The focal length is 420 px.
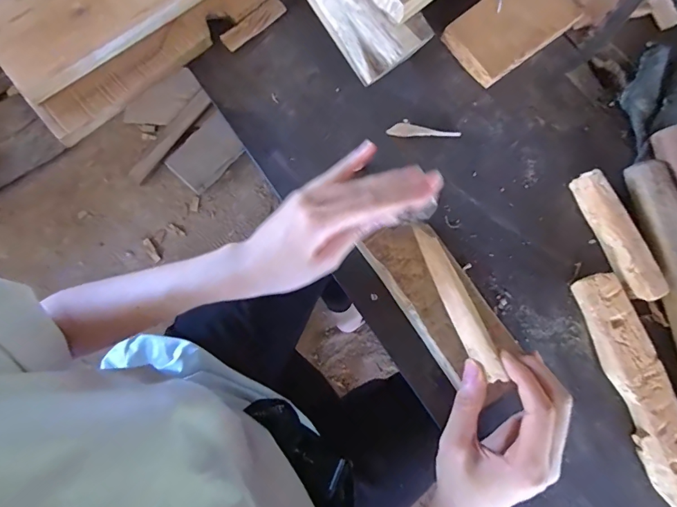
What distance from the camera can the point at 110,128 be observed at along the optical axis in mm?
1100

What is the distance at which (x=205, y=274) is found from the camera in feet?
1.115

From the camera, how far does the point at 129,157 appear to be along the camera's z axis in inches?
44.40

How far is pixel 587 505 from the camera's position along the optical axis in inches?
13.57

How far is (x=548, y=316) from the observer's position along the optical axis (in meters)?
0.371

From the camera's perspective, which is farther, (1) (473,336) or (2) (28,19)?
(2) (28,19)

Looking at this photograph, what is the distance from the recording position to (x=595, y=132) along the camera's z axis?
402 mm

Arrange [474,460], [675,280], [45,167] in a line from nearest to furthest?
1. [474,460]
2. [675,280]
3. [45,167]

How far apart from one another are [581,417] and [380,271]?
0.209 m

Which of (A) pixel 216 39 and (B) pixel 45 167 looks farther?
(B) pixel 45 167

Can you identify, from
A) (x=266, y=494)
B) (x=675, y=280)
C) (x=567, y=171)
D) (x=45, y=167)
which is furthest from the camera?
(x=45, y=167)

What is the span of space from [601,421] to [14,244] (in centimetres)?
132.4

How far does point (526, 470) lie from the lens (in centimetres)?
27.3

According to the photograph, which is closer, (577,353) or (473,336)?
(473,336)

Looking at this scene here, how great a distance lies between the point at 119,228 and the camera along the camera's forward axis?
1.138 m

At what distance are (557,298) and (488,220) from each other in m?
0.089

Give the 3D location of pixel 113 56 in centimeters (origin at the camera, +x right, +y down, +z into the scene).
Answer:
(-20.7, -18.1, 37.8)

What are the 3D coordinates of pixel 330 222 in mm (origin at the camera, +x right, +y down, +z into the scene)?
(-6, -21, 286)

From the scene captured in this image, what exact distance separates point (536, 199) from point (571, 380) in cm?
15.9

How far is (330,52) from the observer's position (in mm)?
408

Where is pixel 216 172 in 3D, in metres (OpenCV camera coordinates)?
(-0.331, -0.221, 1.127)

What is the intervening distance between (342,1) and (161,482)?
15.26 inches

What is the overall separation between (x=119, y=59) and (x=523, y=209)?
0.394 meters
